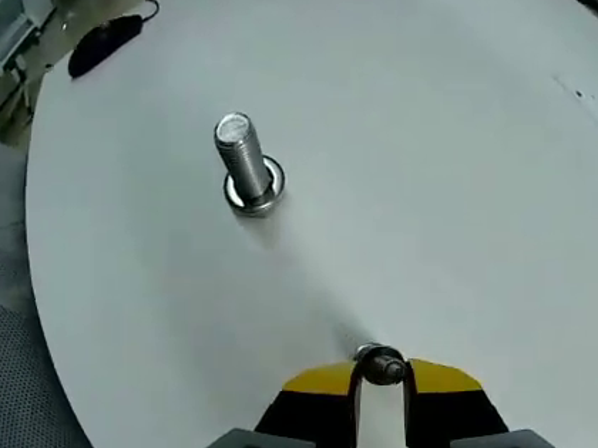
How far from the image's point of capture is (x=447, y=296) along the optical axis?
15.6 centimetres

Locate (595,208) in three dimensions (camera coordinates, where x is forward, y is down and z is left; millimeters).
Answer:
(167, -17, -254)

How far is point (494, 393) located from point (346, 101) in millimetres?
227

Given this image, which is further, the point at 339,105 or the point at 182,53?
the point at 182,53

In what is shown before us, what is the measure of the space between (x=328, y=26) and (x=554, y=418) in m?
0.389

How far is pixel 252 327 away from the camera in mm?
159

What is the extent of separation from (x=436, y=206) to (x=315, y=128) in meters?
0.099

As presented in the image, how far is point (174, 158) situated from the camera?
0.670 feet

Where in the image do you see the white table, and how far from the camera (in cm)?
(507, 175), 18.3 cm

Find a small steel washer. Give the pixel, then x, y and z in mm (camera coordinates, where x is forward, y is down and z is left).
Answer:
(393, 369), at (108, 60, -36)

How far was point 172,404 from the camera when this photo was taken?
0.145 m

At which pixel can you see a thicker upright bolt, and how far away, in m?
(244, 164), 0.141 m

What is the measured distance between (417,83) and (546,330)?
218mm

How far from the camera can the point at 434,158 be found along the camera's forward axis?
19.0 cm

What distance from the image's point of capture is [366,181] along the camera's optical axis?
0.186m

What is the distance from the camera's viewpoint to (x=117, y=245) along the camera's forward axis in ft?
0.602

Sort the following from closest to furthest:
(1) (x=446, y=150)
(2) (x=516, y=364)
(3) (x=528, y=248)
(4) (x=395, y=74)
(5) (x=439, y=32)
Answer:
(2) (x=516, y=364) < (3) (x=528, y=248) < (1) (x=446, y=150) < (4) (x=395, y=74) < (5) (x=439, y=32)

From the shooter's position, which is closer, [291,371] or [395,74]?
[291,371]

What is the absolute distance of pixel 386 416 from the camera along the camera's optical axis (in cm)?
13.5

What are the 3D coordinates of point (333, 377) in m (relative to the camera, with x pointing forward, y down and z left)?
(0.088, 0.049, -0.009)
